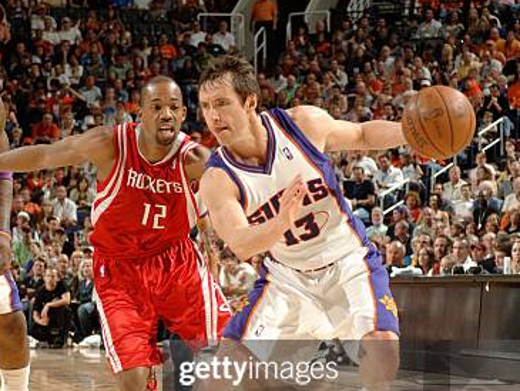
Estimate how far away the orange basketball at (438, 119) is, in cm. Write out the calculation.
Edges: (437, 85), (437, 161)
Real size ≈ 26.4 cm
Size in the image = 161 − 85 = 76 px
Focal length ≈ 1230 px
Distance from the camera = focal length × real size / size in the image = 1230 × 26.4 / 76 = 427.3 cm
